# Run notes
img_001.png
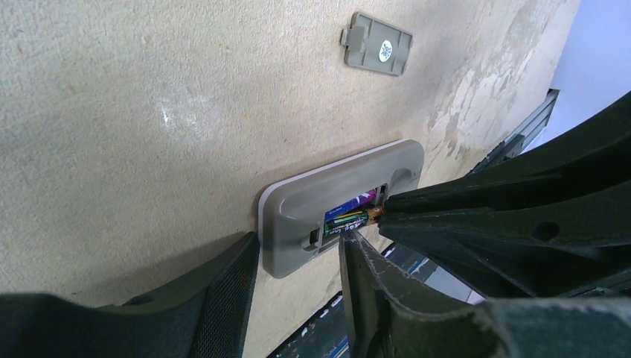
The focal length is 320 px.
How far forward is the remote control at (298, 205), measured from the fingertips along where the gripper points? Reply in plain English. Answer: Roughly 0.3 inches.
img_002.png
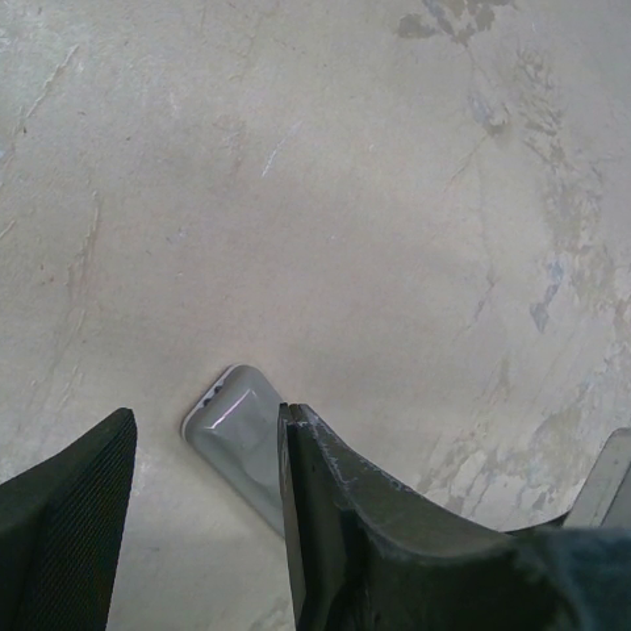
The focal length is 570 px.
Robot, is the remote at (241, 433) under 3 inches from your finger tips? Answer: No
